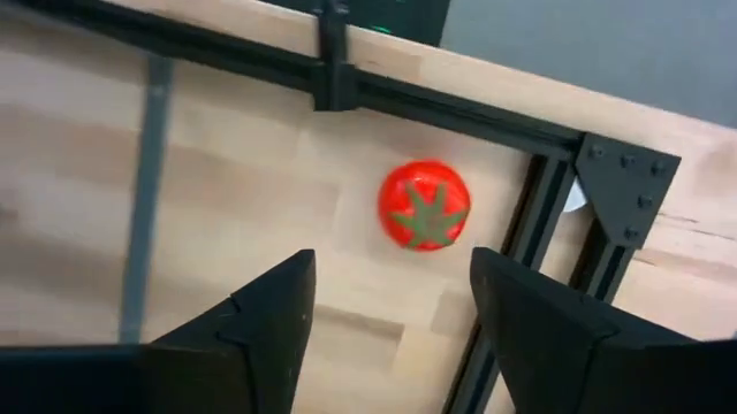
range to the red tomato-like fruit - 20.7 centimeters
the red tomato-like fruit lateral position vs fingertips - Right by 2.1 centimeters
